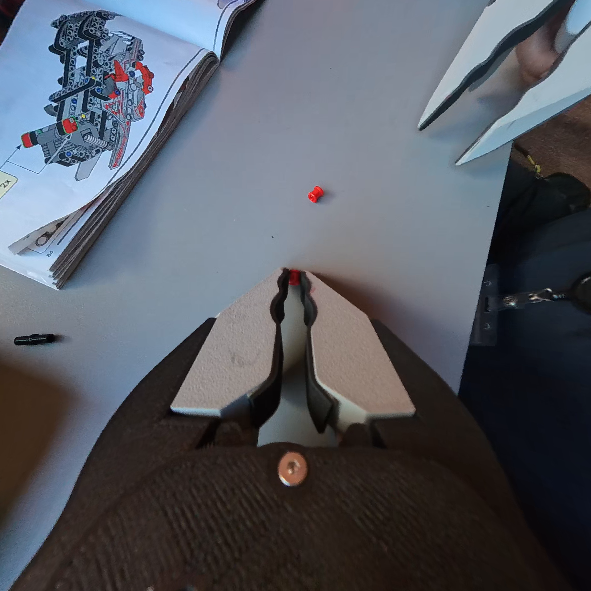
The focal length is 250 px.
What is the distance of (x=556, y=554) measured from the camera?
0.496ft

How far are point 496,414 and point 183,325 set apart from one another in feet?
0.73

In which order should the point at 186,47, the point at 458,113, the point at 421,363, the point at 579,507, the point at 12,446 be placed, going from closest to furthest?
1. the point at 421,363
2. the point at 12,446
3. the point at 579,507
4. the point at 186,47
5. the point at 458,113

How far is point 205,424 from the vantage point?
6.1 centimetres

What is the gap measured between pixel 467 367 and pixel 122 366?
0.788ft

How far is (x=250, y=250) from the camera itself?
15.7 centimetres

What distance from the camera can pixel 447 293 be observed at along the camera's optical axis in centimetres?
16.0

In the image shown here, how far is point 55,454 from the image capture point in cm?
12.2

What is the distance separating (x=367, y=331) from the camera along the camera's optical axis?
90 millimetres

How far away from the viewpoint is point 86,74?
0.542 ft

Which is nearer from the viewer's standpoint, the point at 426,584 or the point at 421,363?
the point at 426,584

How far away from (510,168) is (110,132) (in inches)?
16.23

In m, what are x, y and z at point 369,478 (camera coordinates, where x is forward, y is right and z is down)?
(0.048, 0.015, 0.036)

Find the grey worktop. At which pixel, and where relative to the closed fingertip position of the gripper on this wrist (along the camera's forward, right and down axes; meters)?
(367,112), offset (0.038, 0.056, -0.126)

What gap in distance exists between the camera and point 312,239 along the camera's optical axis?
0.16m

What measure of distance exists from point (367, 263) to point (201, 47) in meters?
0.19

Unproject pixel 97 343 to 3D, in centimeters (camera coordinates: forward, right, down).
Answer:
(13.6, -10.9, 2.7)
